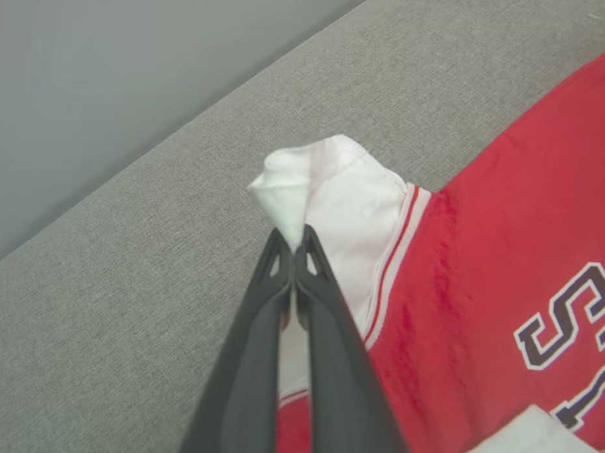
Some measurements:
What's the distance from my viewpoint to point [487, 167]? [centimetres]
approx. 21.1 centimetres
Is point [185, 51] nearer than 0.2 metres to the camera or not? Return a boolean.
false
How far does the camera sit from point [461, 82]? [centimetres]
approx. 24.3 centimetres
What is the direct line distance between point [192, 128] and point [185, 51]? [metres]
approx. 0.204 metres
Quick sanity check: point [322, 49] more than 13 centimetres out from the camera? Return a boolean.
true
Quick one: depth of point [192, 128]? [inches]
approx. 10.8 inches
